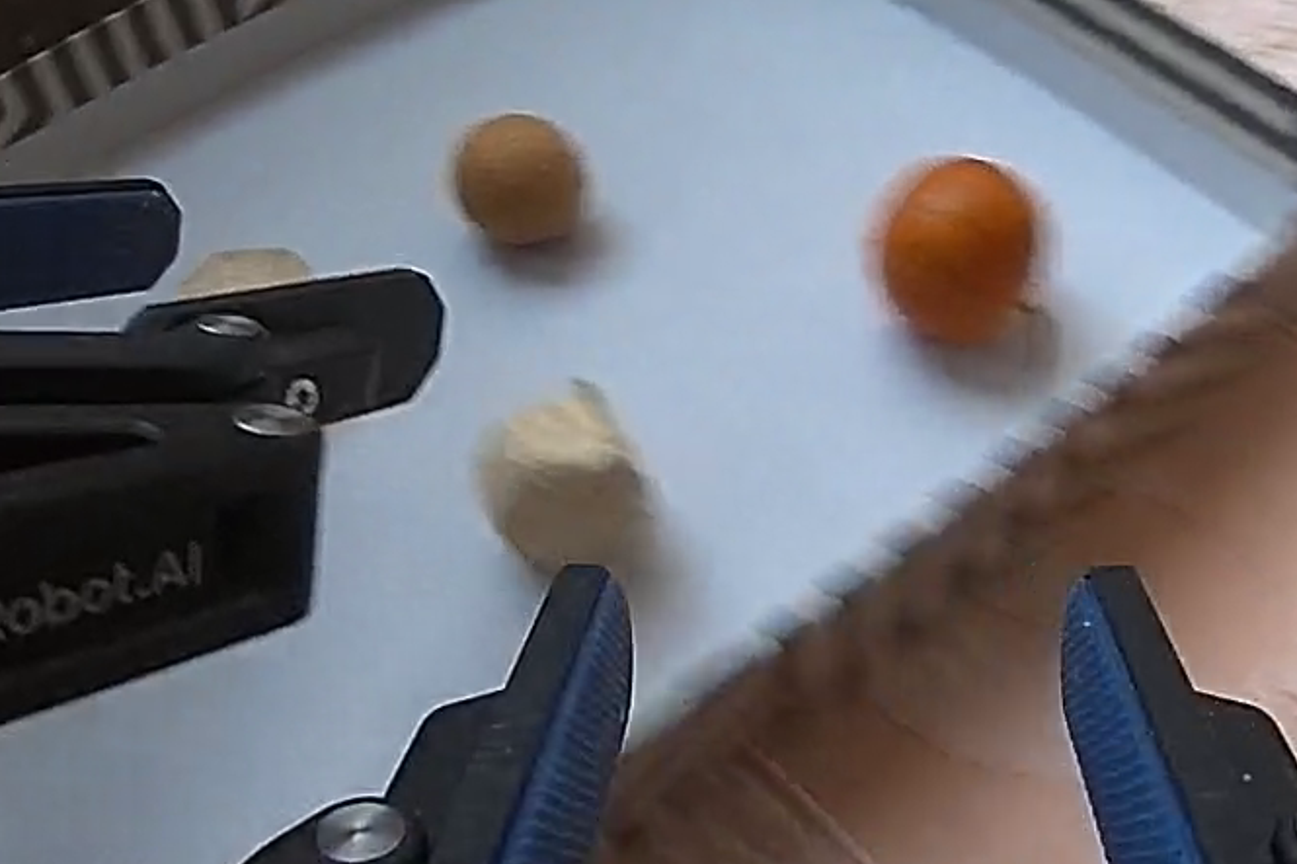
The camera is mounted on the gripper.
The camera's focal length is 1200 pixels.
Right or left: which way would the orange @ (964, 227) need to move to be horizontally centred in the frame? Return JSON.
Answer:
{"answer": "left"}
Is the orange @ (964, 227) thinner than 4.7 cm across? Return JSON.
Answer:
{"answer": true}
